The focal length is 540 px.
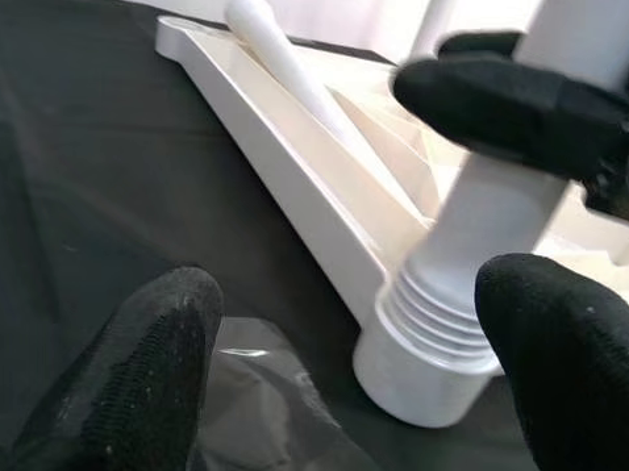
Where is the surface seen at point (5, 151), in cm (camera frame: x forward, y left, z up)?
(31.6, 18.3, 4.9)

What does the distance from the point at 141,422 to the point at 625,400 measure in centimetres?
5.7

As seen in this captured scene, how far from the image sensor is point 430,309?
0.699ft

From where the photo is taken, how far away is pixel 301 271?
0.305 meters

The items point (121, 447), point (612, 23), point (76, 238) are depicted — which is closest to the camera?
point (121, 447)

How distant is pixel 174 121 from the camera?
0.428m

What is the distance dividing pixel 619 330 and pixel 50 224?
0.876ft

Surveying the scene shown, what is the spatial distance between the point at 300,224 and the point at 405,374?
128 millimetres

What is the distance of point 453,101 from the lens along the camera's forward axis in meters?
0.169

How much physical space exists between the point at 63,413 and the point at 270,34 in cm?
50.2

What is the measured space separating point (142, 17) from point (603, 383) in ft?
2.366

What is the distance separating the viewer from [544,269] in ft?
0.293

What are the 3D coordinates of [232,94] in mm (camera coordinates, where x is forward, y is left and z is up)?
(423, 65, 112)

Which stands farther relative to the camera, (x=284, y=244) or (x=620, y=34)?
(x=284, y=244)

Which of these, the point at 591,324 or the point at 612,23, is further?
the point at 612,23

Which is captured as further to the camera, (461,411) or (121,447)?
(461,411)

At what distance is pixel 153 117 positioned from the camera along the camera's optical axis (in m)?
0.421

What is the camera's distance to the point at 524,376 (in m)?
0.085

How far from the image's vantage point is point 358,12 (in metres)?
0.875

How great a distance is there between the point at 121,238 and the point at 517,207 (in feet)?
0.638

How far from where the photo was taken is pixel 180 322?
80 millimetres

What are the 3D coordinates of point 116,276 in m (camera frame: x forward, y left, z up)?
(0.253, 0.093, -0.019)

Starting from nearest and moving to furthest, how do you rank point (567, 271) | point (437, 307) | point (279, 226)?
point (567, 271)
point (437, 307)
point (279, 226)
